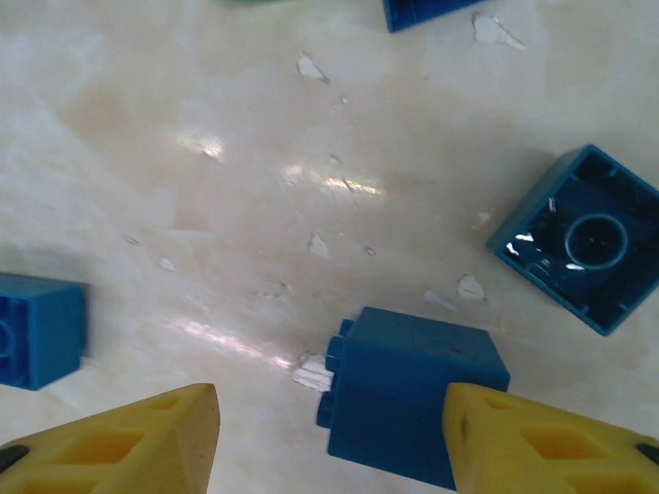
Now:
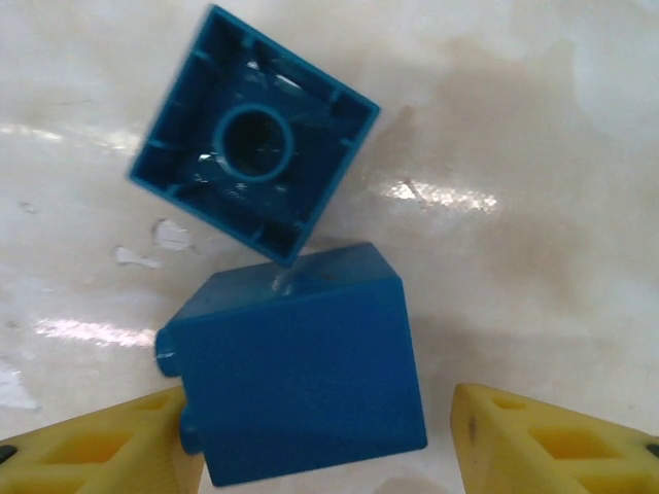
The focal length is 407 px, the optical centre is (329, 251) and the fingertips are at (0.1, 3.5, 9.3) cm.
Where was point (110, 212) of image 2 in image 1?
[429, 263]
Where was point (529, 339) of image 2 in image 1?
out of view
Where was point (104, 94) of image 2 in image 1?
[445, 180]
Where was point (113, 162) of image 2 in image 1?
[441, 227]
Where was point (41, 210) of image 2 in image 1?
[379, 255]
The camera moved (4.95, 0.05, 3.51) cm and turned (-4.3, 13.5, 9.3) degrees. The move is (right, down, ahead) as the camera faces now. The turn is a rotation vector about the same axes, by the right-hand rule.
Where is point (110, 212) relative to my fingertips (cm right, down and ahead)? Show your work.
Same point in image 1: (429, 263)
Lens distortion: small
Corrected for the turn = (429, 263) rotated by (4.3, -13.5, -9.3) degrees = (330, 224)
Parallax in x = 330 - 110 = 220 px
Pixels from centre = 330 - 329 = 1 px
Depth = (focal length · move right - pixels from centre · move ahead) / parallax = (407 · 4.95 - 1 · 3.51) / 220 = (2014.65 - 3.51) / 220 = 2011.14 / 220 = 9.1 cm
Right of the camera = (x - centre x) · depth / focal length = (110 - 329) · 9.1 / 407 = -4.9 cm
Down from the camera = (y - centre y) · depth / focal length = (212 - 251) · 9.1 / 407 = -0.9 cm
Offset = (right, down, depth) - fingertips = (-4.9, -0.9, 9.1) - (0.1, 3.5, 9.3) = (-5.0, -4.4, -0.2) cm
Is that point where the fingertips would close? no
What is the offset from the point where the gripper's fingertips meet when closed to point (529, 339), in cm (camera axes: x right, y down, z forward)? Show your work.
Same point in image 1: out of view, so can't triangulate
Depth ≈ 10.0 cm
Right of the camera = (x - centre x) · depth / focal length = (529 - 329) · 10.0 / 407 = 4.9 cm
Down from the camera = (y - centre y) · depth / focal length = (339 - 251) · 10.0 / 407 = 2.2 cm
Offset = (right, down, depth) - fingertips = (4.9, 2.2, 10.0) - (0.1, 3.5, 9.3) = (4.8, -1.3, 0.7) cm
Is that point where the fingertips would close? maybe
